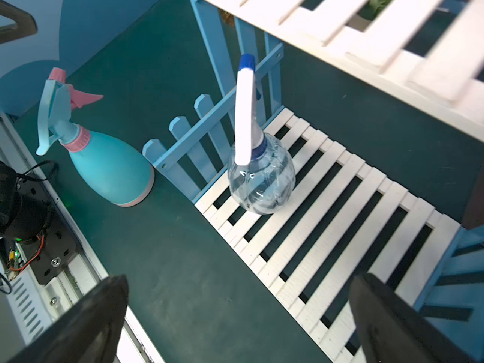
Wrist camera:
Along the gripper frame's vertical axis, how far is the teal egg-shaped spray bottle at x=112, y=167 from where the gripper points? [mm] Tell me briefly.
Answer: It's 84 mm down in the gripper's frame.
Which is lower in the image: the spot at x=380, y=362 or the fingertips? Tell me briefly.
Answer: The spot at x=380, y=362 is lower in the image.
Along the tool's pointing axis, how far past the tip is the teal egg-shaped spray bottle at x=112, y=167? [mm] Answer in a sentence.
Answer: Ignoring sideways offset, the teal egg-shaped spray bottle at x=112, y=167 is ahead of the fingertips along the gripper's axis by 247 mm.
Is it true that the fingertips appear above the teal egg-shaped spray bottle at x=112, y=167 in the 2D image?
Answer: No.
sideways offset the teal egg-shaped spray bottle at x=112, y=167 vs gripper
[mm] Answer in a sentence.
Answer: With respect to the gripper tips, the lateral displacement of the teal egg-shaped spray bottle at x=112, y=167 is 171 mm to the left.
